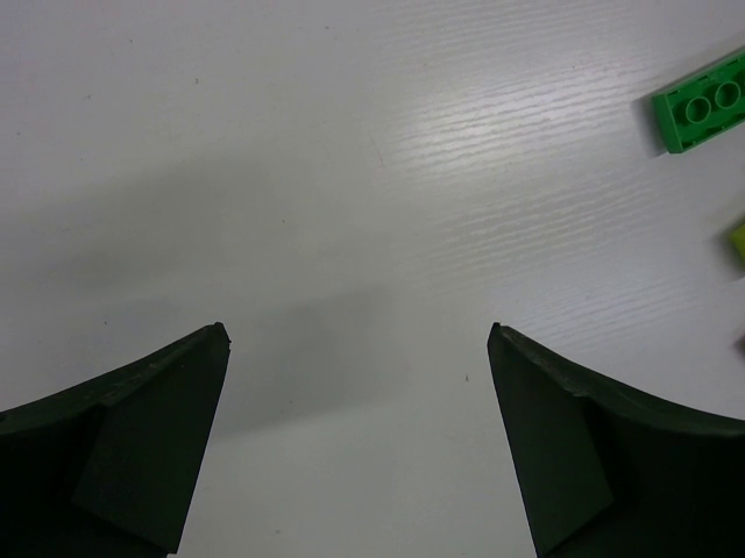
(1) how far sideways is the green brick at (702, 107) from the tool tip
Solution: From here, 17cm right.
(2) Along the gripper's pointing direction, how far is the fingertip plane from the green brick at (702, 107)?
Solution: That'd be 13cm.
